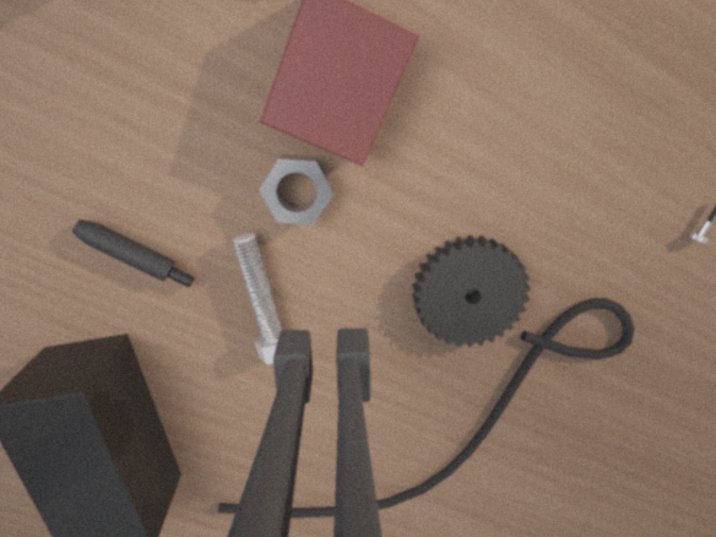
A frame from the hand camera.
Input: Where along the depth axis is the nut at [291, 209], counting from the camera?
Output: roughly 20 centimetres
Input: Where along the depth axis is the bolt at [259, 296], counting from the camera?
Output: roughly 22 centimetres
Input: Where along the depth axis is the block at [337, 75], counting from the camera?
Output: roughly 17 centimetres
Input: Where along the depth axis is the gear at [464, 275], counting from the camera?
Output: roughly 22 centimetres
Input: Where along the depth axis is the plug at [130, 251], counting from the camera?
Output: roughly 21 centimetres
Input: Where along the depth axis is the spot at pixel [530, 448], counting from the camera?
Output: roughly 27 centimetres
